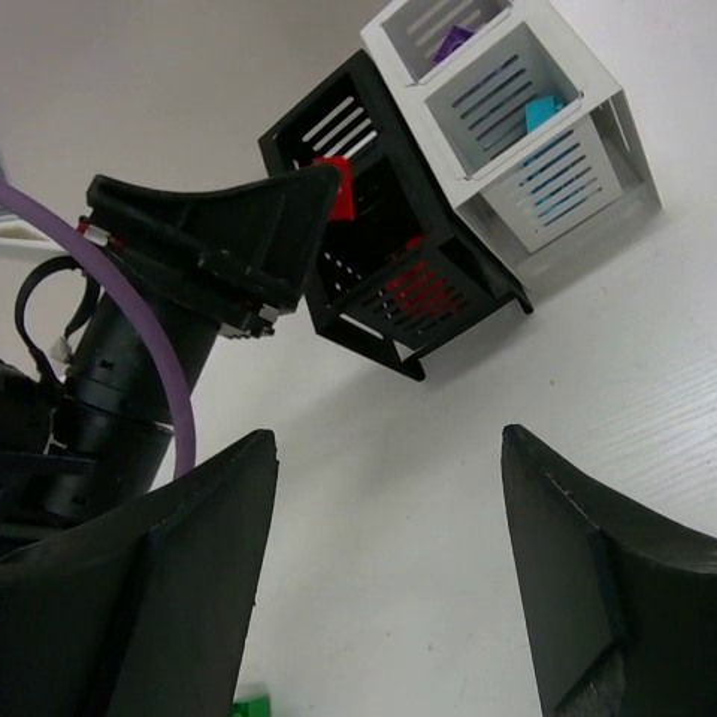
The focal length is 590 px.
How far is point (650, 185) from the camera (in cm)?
38.9
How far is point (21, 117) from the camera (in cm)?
49.4
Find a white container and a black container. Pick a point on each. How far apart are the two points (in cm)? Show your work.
White container: at (541, 187), depth ~ 35.9 cm
Black container: at (401, 275), depth ~ 35.6 cm
Gap in the image plane ~ 10.1 cm
Depth gap = 35.9 - 35.6 = 0.3 cm
Total distance = sqrt(gap in the image plane**2 + depth gap**2) = sqrt(10.1**2 + 0.3**2) = 10.1 cm
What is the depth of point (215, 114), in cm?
55.0
